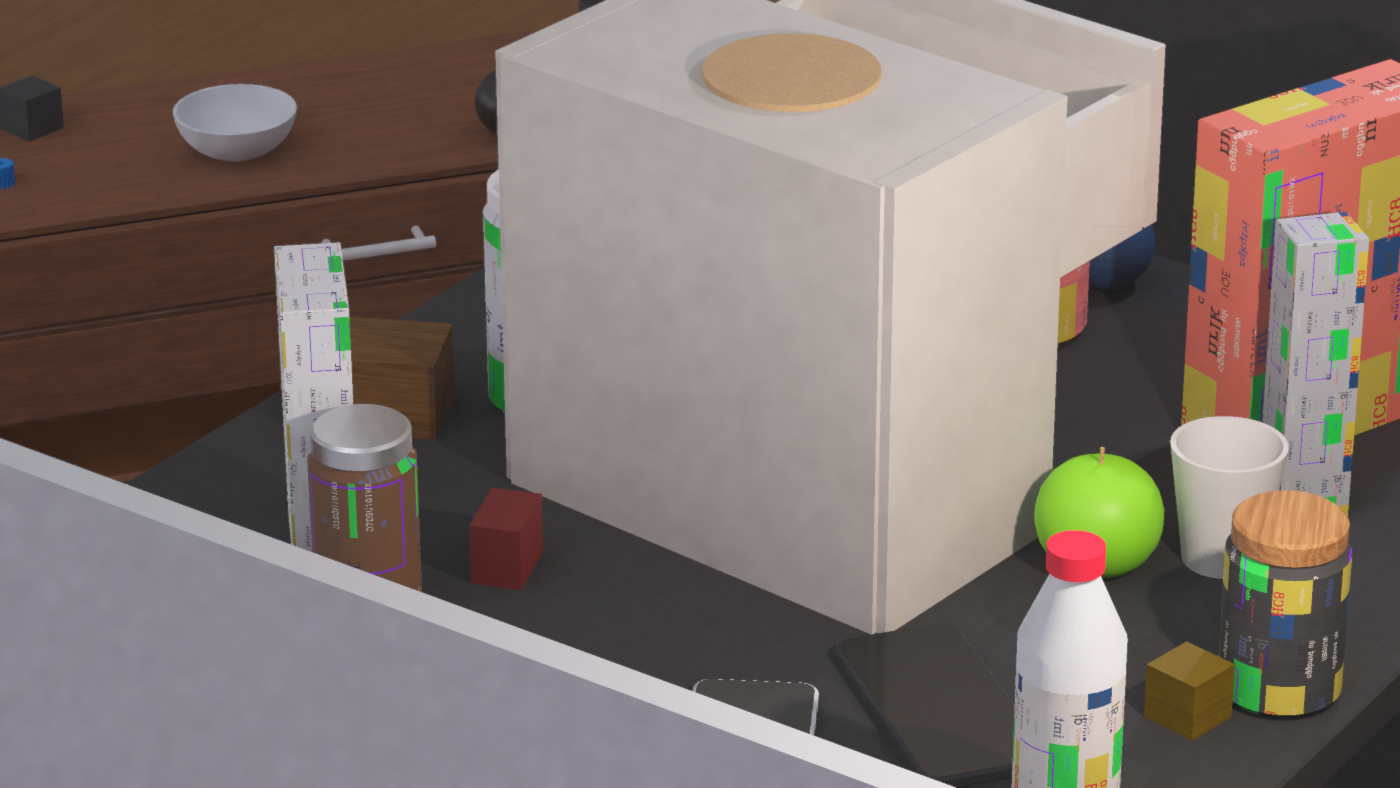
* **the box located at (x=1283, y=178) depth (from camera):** 2.55 m.
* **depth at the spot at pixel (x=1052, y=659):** 2.21 m.
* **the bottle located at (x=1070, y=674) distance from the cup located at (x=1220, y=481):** 0.31 m.
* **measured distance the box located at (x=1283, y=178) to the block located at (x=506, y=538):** 0.50 m.
